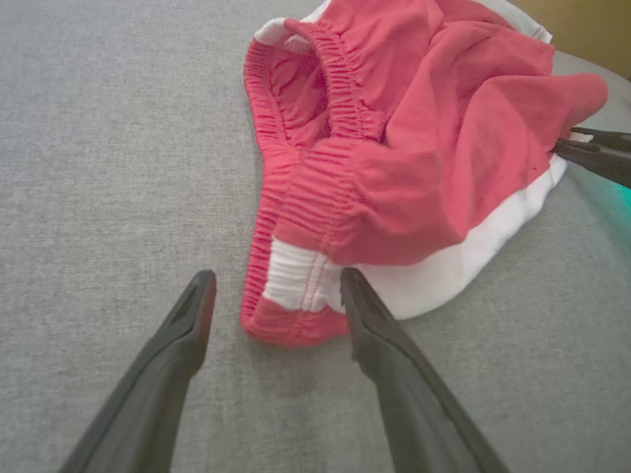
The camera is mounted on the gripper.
Between the surface at (114, 68) and the surface at (359, 226), the one lying at greater depth is the surface at (114, 68).
The distance between the lens and the surface at (238, 335) is 118 millimetres.
The surface at (123, 316) sits 107 millimetres from the camera.
The surface at (244, 327) appears at a camera distance of 106 millimetres.
From the lens, the surface at (37, 161) is about 123 millimetres away.
